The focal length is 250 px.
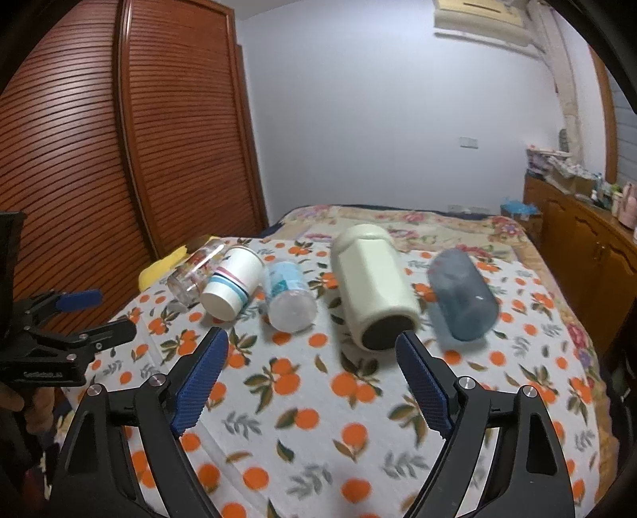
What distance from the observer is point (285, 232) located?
3.801 feet

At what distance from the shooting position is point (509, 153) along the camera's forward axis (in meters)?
1.42

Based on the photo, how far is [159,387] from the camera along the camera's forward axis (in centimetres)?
6.5

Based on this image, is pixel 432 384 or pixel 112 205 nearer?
pixel 432 384

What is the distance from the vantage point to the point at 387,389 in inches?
7.65

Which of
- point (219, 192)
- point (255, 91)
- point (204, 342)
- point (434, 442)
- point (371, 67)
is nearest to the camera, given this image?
point (204, 342)

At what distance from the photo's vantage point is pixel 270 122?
202.6cm

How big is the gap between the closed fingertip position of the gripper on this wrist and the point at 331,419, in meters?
0.11

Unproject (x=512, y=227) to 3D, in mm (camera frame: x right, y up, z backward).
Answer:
(1050, 193, -953)

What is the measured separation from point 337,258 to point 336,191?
6.626ft

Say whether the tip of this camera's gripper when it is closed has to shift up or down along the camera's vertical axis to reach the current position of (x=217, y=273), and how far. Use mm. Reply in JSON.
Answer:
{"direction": "up", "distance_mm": 25}

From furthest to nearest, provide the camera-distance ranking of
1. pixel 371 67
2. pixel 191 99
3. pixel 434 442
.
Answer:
pixel 371 67, pixel 191 99, pixel 434 442

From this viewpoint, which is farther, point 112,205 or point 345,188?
point 345,188

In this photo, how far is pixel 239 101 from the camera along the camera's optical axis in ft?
3.49

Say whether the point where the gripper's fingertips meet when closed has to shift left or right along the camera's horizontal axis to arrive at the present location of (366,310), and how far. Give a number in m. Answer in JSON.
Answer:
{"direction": "right", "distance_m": 0.045}

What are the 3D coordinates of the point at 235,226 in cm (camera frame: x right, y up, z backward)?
(-39.5, 19.4, -120.8)

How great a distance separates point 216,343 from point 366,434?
0.15 m

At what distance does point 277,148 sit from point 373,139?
902mm

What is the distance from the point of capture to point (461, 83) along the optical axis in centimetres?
130.4

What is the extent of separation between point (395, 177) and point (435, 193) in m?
0.39

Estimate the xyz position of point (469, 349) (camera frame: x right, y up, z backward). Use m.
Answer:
(0.170, -0.091, -0.213)

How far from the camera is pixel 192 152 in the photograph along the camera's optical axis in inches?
34.20

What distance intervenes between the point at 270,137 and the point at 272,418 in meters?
2.38

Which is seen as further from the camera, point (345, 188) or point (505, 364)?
point (345, 188)

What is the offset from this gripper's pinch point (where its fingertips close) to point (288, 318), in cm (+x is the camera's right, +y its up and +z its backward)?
(-2.7, -2.2, -13.2)

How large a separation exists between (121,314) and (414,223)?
4.110ft

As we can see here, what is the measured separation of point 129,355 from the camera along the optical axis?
241 mm
